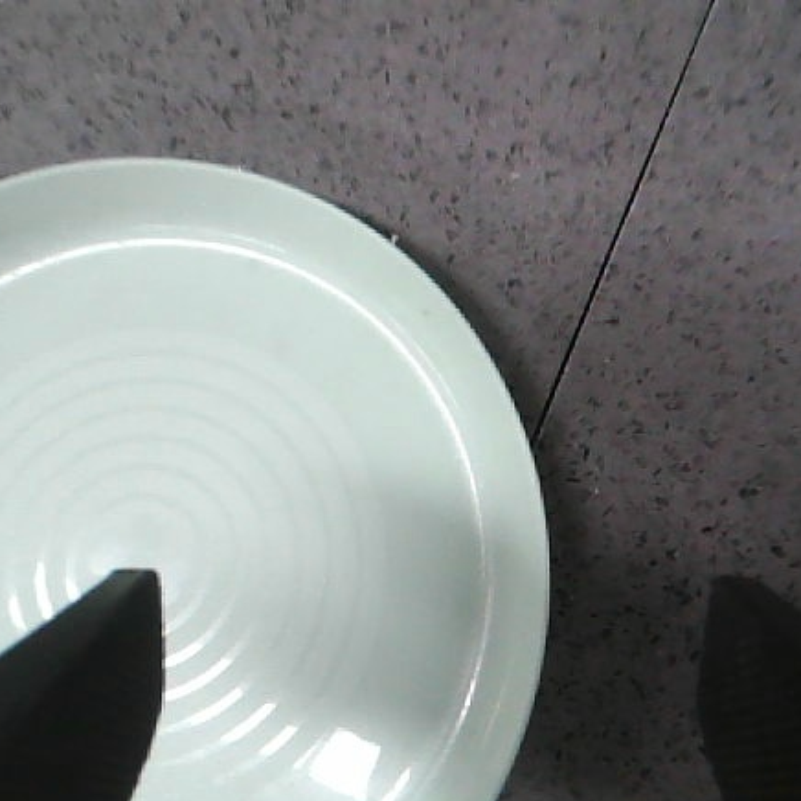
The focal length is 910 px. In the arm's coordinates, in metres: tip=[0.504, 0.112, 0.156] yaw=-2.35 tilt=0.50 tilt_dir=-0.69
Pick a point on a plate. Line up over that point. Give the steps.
Plate: pixel (169, 366)
Going straight down, the gripper lands at: (450, 592)
Error right in the image ≈ -0.070 m
Error up in the image ≈ 0.053 m
Image right, in the arm's axes = (cos(yaw), sin(yaw)) = (cos(-2.35), sin(-2.35)) = (-0.703, -0.711)
Image up, in the arm's axes = (-sin(yaw), cos(yaw)) = (0.711, -0.703)
Move = error right · image right + error up · image up = -0.070 · (-0.703, -0.711) + 0.053 · (0.711, -0.703) = (0.087, 0.013) m
New position = tip + move = (0.504, 0.112) + (0.087, 0.013) = (0.591, 0.125) m
Length of the move = √(0.087² + 0.013²) = 0.088 m
Lined up already (within 0.02 m)? 0.088 ≥ 0.02, so no
